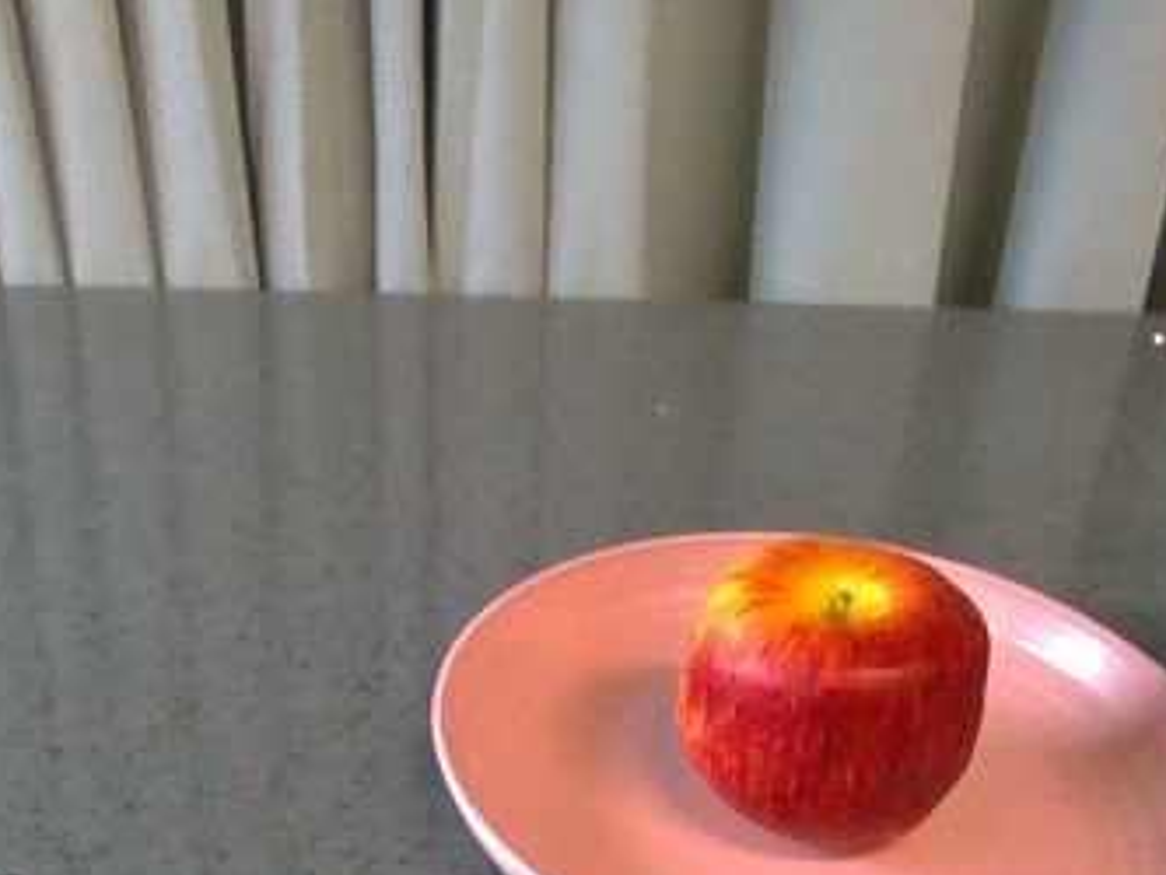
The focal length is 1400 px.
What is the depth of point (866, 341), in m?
0.682
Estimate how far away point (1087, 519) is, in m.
0.512
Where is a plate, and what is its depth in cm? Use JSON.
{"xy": [1080, 862], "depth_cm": 32.8}
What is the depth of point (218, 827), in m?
0.344
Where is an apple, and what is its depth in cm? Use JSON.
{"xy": [838, 656], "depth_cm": 30.2}
